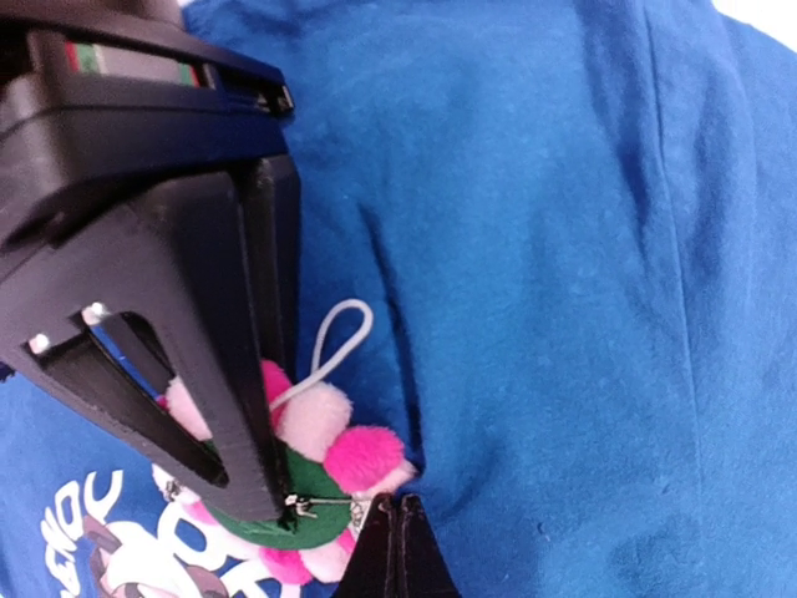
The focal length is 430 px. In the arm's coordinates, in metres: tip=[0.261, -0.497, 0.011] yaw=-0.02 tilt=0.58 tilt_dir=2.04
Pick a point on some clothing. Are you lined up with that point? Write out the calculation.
Clothing: at (549, 186)
Where the gripper would land: (404, 503)
Offset right in the picture: about 0.036 m
Offset up in the picture: about 0.078 m
Picture right, in the arm's axes = (cos(yaw), sin(yaw)) = (cos(-0.02), sin(-0.02)) = (1.000, -0.020)
Picture up, in the arm's axes = (-sin(yaw), cos(yaw)) = (0.020, 1.000)
Move = offset right * picture right + offset up * picture up = 0.036 * (1.000, -0.020) + 0.078 * (0.020, 1.000) = (0.038, 0.077) m
Goal = tip + move = (0.261, -0.497) + (0.038, 0.077) = (0.299, -0.420) m
Distance to move = sqrt(0.038^2 + 0.077^2) = 0.086 m
Lined up (within 0.02 m)? 0.086 >= 0.02, so no
